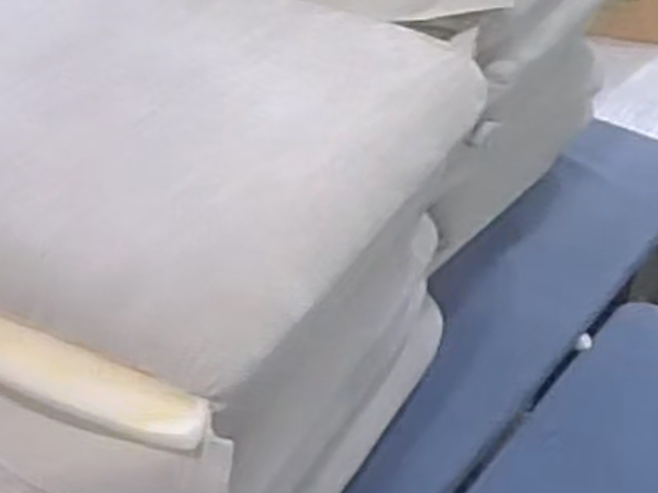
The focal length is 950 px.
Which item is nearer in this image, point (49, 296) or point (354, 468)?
point (49, 296)

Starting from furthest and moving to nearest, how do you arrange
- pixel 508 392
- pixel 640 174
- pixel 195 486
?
pixel 640 174 → pixel 508 392 → pixel 195 486

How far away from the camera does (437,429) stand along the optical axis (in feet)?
2.68

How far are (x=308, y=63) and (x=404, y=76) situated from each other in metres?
0.07

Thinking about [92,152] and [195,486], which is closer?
[195,486]

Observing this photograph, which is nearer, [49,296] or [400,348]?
[49,296]

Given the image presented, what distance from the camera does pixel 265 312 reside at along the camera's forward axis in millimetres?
480

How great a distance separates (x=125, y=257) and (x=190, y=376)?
0.07 metres

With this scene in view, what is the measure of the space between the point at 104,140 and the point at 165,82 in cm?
8.0

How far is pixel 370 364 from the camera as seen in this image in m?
0.71

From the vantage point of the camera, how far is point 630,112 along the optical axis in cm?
168.0

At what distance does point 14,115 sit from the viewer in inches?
22.49

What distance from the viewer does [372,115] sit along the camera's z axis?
1.950ft

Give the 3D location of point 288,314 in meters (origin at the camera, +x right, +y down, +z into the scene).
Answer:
(-0.021, 0.034, 0.488)

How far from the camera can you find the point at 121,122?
572 mm

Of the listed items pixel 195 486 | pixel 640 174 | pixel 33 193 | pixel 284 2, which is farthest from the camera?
pixel 640 174

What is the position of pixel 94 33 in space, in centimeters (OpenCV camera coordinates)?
(-16.5, -15.0, 65.5)

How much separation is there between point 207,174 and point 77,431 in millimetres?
159

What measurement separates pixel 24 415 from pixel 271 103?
9.58 inches

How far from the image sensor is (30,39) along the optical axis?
63.9 cm

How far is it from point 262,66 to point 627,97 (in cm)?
125.1

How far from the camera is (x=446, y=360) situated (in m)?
0.86

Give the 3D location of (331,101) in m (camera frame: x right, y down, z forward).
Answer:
(0.001, -0.093, 0.607)
